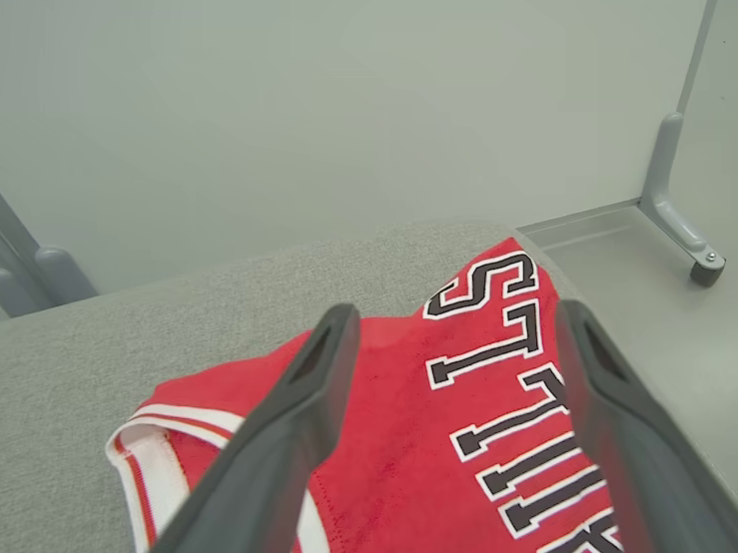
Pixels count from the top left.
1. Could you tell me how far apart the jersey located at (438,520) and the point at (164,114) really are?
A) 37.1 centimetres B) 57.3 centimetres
B
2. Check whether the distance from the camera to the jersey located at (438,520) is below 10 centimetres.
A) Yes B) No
B
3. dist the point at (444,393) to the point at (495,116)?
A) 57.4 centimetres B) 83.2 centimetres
A
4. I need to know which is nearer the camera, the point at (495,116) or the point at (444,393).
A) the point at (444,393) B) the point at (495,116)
A
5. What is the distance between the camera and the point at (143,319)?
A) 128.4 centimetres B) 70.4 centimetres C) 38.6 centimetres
C
